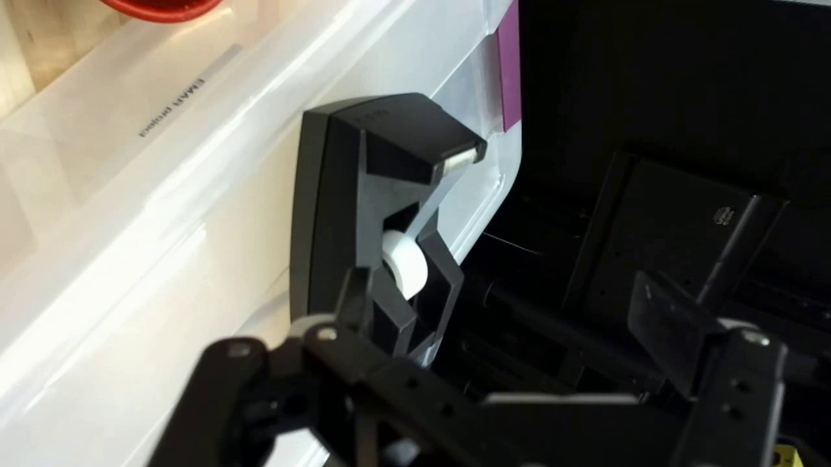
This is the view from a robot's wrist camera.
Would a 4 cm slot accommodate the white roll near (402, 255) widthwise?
yes
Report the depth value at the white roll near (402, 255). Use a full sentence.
Measured from the camera, the white roll near (402, 255) is 22.4 cm away.
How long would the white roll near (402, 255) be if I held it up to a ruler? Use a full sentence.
Tip to tip, the white roll near (402, 255) measures about 3.4 cm.
